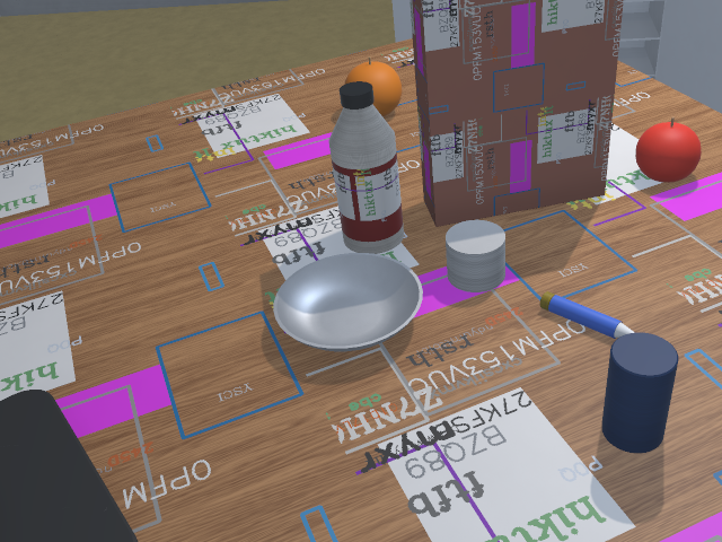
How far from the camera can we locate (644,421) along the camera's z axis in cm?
51.3

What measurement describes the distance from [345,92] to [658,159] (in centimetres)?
32.8

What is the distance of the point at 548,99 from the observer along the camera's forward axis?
2.356ft

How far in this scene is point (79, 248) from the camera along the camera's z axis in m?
0.82

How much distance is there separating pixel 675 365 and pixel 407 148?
0.50m

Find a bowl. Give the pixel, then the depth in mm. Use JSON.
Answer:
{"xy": [348, 302], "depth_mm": 695}

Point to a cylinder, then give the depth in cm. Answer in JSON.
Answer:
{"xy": [639, 392], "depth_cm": 49.8}

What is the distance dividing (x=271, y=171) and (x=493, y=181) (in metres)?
0.28

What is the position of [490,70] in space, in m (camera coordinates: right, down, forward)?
(0.116, -0.180, 0.691)

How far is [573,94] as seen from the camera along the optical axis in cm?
71.9

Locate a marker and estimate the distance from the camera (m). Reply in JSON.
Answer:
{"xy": [583, 315], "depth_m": 0.633}

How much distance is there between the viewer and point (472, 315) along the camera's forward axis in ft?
2.19

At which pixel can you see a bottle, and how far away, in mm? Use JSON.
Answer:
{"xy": [366, 173], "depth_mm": 702}

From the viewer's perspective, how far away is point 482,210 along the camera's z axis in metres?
0.78

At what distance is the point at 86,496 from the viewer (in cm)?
54.7

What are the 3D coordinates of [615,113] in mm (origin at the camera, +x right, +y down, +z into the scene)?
(311, -192, 935)

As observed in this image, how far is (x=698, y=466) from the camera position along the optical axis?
519 mm

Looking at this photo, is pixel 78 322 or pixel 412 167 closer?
pixel 78 322

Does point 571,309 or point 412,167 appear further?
point 412,167

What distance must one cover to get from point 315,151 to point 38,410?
17.86 inches

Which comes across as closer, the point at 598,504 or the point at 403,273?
the point at 598,504
